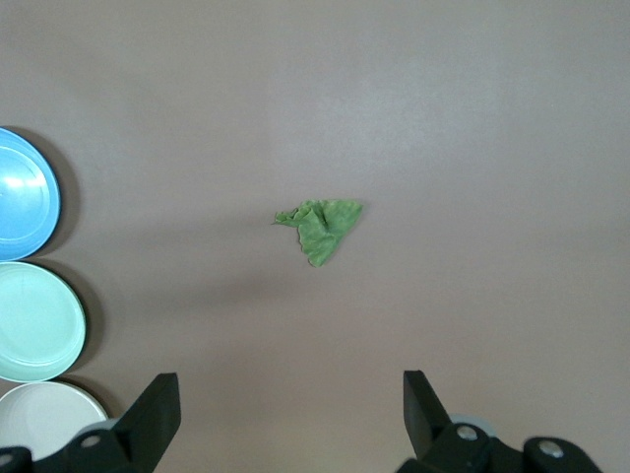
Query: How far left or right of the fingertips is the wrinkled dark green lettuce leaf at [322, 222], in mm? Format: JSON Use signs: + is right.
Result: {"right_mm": 22}
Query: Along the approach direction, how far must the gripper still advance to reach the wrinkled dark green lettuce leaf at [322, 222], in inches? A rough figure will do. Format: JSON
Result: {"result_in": 16}
